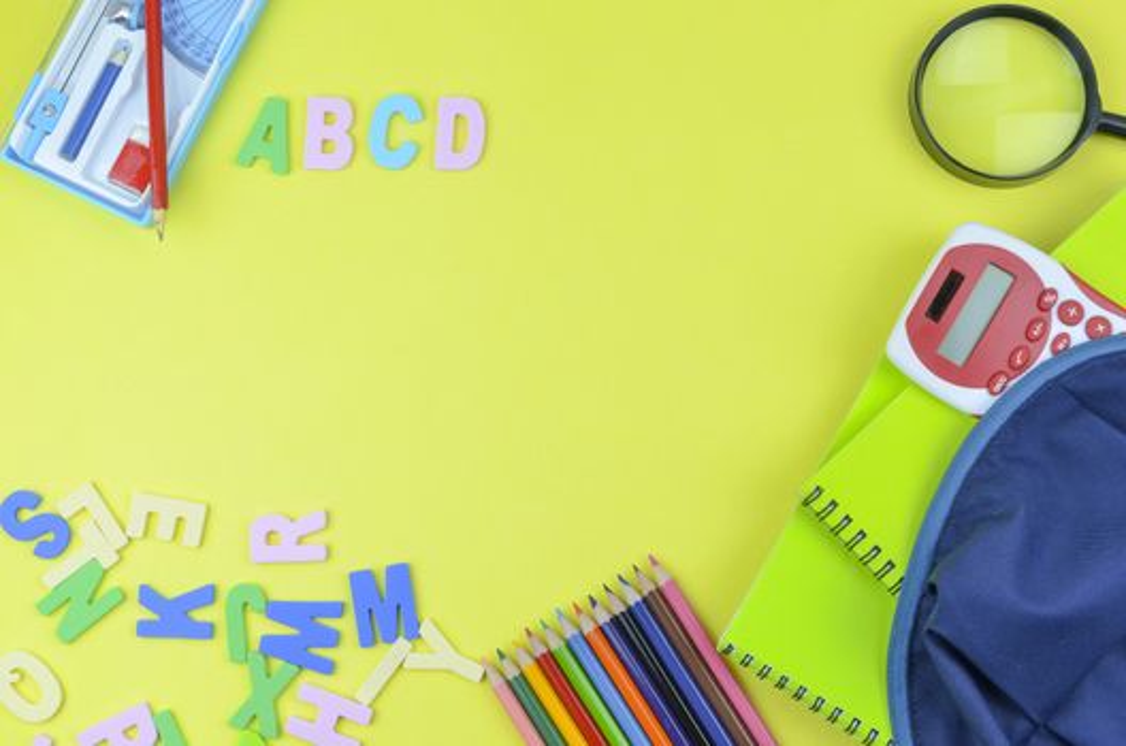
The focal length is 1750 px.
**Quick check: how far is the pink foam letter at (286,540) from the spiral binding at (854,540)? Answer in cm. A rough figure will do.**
22 centimetres

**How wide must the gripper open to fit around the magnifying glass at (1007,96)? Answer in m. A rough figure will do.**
0.07 metres

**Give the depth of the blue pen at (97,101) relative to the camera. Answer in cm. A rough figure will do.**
68 centimetres

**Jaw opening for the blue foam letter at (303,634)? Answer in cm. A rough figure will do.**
3 centimetres

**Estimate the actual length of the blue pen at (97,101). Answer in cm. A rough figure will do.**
5 centimetres

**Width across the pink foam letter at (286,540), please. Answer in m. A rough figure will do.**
0.02 metres

